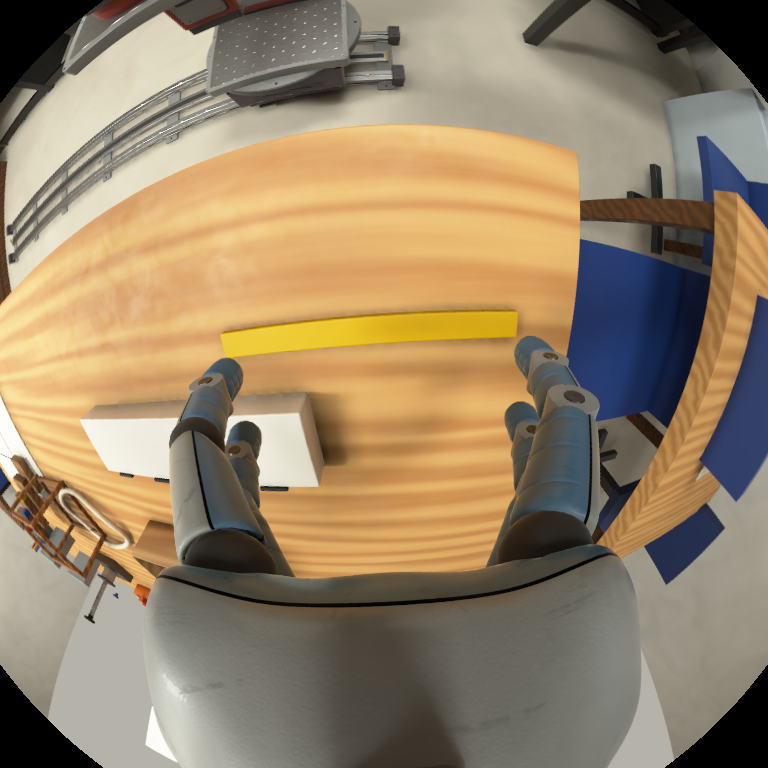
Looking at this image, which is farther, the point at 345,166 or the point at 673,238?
the point at 673,238

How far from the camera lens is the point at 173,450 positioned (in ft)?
0.204

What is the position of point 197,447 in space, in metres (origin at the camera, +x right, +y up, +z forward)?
(-0.048, -0.016, 0.062)

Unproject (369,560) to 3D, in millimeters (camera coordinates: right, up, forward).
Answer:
(-24, -292, 413)

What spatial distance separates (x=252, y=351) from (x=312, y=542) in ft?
1.020

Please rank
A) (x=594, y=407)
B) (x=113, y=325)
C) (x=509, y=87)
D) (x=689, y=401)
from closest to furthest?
(x=594, y=407) → (x=113, y=325) → (x=689, y=401) → (x=509, y=87)

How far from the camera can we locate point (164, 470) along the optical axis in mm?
259

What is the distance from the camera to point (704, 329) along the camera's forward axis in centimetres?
30.0

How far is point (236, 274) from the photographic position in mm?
206

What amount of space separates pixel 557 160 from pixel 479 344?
191 mm

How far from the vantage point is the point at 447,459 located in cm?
30.7

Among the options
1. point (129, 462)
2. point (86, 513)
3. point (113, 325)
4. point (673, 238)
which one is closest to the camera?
point (113, 325)

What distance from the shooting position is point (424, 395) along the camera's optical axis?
267 mm

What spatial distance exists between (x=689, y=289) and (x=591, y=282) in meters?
0.392

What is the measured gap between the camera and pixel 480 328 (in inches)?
8.93

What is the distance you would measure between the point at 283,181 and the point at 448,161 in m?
0.128

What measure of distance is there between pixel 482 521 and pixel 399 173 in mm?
433

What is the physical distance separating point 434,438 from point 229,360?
8.75 inches

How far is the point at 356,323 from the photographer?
22.2 cm

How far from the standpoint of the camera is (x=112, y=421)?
22.6 centimetres

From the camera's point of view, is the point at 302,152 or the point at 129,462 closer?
the point at 302,152

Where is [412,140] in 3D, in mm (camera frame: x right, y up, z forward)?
(22, 185, 162)

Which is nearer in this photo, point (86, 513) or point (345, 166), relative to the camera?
point (345, 166)
